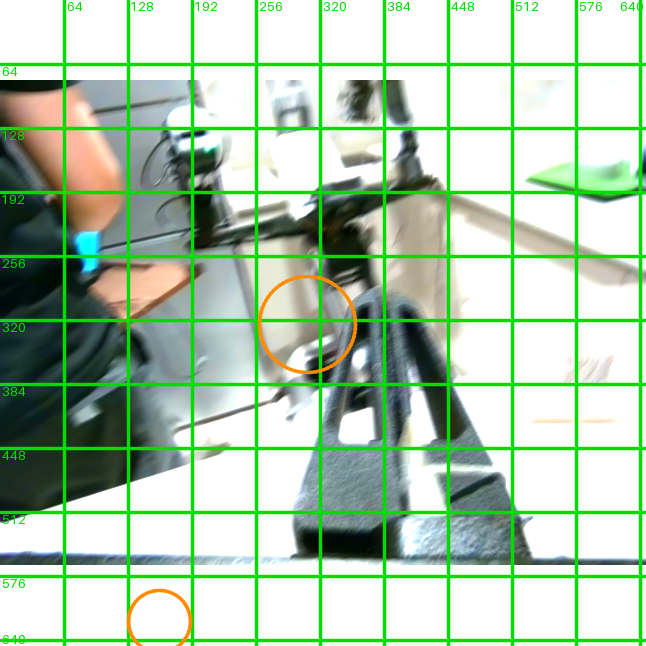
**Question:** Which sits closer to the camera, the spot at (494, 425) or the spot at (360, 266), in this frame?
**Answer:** the spot at (494, 425)

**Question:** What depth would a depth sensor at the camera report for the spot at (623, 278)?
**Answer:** roughly 80.7 cm

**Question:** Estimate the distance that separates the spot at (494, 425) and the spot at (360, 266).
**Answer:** roughly 88.7 cm

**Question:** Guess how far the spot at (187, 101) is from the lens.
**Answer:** roughly 127.7 cm

